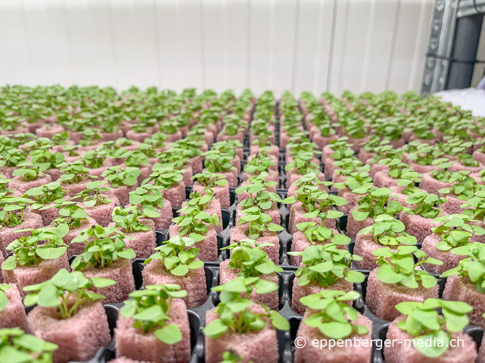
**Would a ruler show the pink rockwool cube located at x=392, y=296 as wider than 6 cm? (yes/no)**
No.

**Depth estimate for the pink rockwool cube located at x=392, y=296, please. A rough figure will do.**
17 cm.

